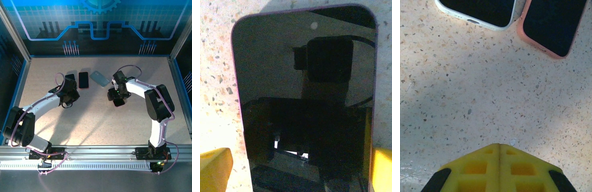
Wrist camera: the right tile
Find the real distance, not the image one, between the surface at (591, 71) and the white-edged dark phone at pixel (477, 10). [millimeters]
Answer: 177
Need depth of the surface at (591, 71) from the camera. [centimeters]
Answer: 21.9
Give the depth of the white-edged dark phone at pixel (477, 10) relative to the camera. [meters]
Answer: 0.140
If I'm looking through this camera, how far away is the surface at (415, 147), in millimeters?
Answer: 140
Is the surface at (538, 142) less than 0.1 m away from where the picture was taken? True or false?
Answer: false
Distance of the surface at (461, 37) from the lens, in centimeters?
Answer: 14.7
